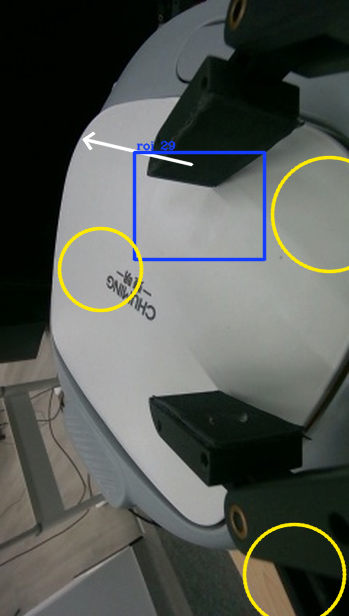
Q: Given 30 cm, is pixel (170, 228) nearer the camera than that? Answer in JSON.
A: {"value": true}
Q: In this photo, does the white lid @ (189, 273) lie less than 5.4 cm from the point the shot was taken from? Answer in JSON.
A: {"value": false}
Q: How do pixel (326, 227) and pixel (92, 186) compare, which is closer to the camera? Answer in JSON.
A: {"value": "pixel (326, 227)"}
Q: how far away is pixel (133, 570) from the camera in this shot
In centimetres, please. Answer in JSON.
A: {"value_cm": 138.7}
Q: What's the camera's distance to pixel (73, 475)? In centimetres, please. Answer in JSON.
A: {"value_cm": 197.1}
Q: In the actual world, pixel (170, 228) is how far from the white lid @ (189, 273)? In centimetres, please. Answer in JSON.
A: {"value_cm": 2.0}
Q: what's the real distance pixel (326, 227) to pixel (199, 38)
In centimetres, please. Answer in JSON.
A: {"value_cm": 9.4}
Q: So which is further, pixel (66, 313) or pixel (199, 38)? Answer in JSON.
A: {"value": "pixel (66, 313)"}
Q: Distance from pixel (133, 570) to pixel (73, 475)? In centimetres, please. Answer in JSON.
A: {"value_cm": 74.7}
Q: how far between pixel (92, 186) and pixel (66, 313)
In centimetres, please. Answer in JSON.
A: {"value_cm": 7.3}
